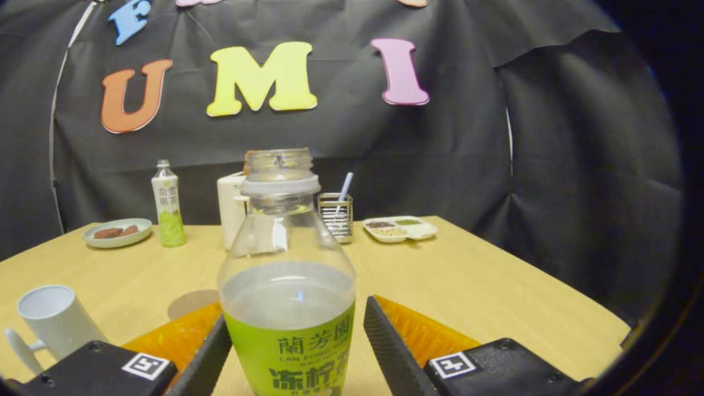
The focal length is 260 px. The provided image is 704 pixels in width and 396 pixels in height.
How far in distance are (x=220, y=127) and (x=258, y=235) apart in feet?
2.328

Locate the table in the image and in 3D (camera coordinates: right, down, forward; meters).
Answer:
(489, 283), at (0.211, 0.140, 0.323)

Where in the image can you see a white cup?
(54, 320)

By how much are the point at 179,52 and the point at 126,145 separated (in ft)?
1.369

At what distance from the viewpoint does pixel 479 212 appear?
2.687ft

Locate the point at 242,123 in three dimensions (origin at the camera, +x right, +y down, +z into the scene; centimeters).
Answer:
(-31.1, -25.3, 67.8)

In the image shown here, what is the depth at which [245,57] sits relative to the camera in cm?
65.4

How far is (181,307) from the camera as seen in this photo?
9.74 inches

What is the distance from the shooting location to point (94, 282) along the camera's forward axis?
0.234 meters

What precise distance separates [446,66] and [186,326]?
994 mm

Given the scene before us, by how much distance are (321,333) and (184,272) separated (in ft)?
1.219

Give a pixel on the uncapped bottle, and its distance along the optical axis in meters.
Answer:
(288, 307), 0.090 meters

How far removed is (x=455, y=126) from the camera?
781 mm

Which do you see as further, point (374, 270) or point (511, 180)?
point (511, 180)

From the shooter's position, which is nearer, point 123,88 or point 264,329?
point 264,329

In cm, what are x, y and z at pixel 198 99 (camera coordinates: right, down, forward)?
(-45.6, -35.6, 63.7)

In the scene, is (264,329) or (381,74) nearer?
(264,329)

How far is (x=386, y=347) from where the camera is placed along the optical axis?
10.4 cm

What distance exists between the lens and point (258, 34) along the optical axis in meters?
0.650

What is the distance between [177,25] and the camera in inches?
22.31

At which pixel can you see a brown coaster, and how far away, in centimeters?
[188, 301], 26.5 centimeters
